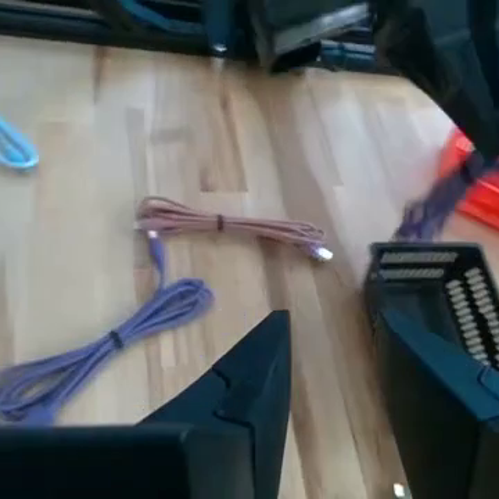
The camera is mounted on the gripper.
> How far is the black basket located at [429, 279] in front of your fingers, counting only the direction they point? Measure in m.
0.294 m
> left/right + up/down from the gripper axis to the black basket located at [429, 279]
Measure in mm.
114 mm to the right, then 120 mm down
